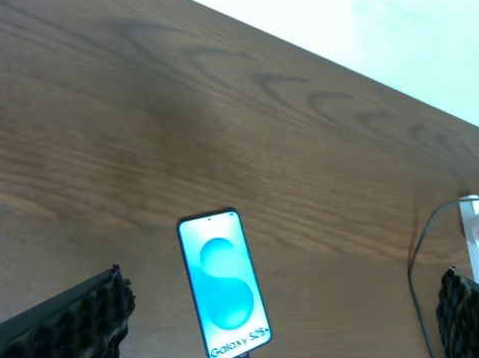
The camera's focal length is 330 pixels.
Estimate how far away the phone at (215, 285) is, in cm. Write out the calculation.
Physical size: about 7.3 cm
Opposite edges: (192, 291), (255, 275)
Apparent size = sqrt((255 - 192)^2 + (291 - 275)^2) = 65 px
Depth = focal length * physical size / apparent size = 330 * 7.3 / 65 = 37.1 cm
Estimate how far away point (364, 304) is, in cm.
46.3
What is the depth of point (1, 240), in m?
0.29
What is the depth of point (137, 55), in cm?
42.0
